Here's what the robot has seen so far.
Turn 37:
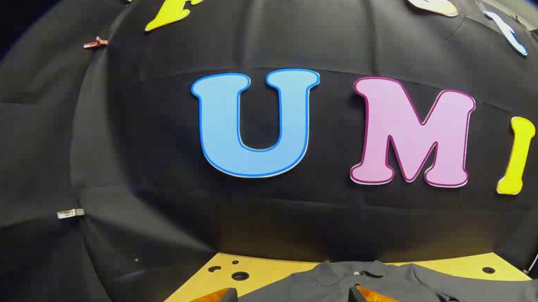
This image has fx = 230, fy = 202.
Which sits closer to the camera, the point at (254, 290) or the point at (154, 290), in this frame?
The point at (254, 290).

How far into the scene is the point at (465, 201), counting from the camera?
~45 cm.

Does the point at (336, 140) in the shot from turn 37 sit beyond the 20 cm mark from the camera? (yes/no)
Yes.

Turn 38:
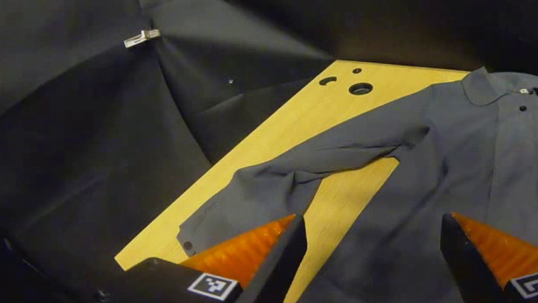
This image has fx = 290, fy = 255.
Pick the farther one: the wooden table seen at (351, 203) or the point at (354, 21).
The point at (354, 21).

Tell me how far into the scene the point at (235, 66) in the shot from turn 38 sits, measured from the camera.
~82 cm.

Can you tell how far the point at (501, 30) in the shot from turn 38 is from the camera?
~34 cm.

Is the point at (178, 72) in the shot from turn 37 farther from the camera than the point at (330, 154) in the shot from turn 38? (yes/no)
Yes.

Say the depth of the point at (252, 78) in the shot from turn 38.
~85 cm.

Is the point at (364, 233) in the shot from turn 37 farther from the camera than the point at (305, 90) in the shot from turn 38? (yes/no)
No.

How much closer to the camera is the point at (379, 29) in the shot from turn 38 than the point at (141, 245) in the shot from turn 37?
14 cm.

